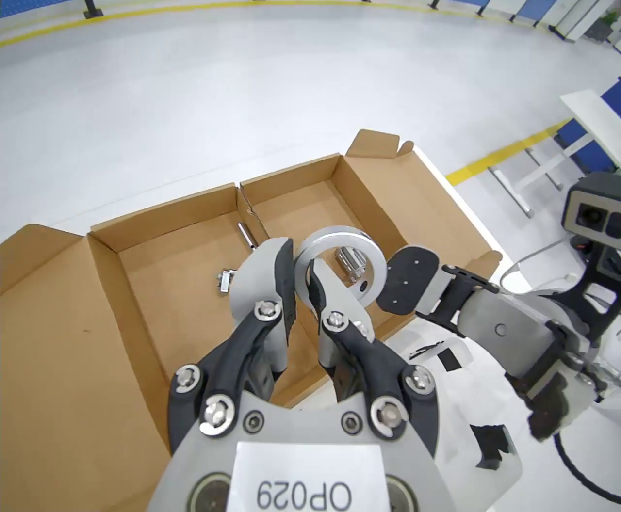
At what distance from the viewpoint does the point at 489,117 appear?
2036 mm

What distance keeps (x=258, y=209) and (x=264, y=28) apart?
232.6 centimetres

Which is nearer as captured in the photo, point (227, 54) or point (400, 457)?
point (400, 457)

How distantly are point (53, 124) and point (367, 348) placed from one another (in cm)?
192.3

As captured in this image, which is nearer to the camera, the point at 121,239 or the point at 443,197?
the point at 121,239

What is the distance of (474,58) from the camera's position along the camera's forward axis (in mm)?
2465

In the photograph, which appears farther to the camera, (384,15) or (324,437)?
(384,15)

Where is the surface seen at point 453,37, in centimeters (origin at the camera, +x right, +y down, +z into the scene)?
(183.4, -272.0, 256.3)

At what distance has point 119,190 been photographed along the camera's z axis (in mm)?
1087

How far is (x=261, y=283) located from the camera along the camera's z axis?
3.99 inches

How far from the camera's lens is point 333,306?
10.0cm

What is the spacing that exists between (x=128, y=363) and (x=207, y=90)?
1.74 m

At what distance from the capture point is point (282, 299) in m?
0.10

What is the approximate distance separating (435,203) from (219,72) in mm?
1751

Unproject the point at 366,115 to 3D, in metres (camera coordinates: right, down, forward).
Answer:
(0.469, -1.070, 1.668)

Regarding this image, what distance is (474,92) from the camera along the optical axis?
7.042ft

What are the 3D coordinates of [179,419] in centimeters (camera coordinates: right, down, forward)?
(-3.4, 4.4, 6.2)

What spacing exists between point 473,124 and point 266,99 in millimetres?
1787

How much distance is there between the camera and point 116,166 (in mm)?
1127

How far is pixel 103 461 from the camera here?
22.2 cm

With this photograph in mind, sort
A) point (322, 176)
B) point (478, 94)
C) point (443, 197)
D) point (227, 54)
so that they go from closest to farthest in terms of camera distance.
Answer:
point (322, 176)
point (443, 197)
point (227, 54)
point (478, 94)

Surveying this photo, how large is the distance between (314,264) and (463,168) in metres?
2.08

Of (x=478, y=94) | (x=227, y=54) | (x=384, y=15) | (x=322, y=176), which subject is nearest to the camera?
(x=322, y=176)
